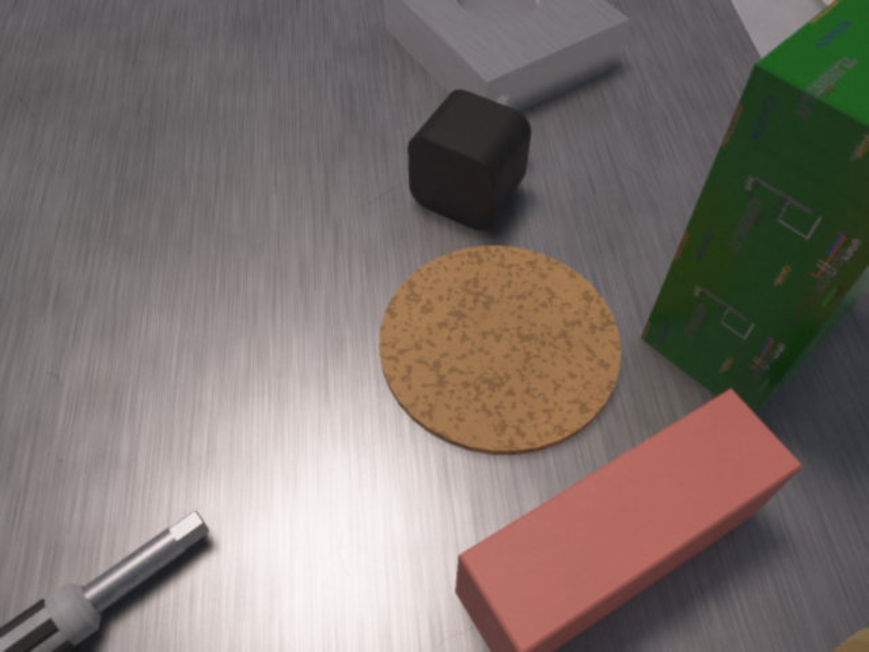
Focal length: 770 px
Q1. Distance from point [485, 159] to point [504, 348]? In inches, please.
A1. 2.9 inches.

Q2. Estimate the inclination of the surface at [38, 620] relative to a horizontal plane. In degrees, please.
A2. 8°.

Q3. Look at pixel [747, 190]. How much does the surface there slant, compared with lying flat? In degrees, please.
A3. 90°.

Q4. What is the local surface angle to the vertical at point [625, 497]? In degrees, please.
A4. 90°.

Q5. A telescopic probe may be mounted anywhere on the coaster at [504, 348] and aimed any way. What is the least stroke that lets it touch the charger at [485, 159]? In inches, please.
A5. 0.3 inches.

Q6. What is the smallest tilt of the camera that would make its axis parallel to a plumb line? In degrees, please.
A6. 33°.

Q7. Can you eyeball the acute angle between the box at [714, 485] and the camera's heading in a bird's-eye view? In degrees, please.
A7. 59°.

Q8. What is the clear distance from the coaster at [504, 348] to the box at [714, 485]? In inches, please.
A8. 1.0 inches.

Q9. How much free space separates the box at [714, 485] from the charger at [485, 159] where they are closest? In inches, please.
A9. 4.7 inches.

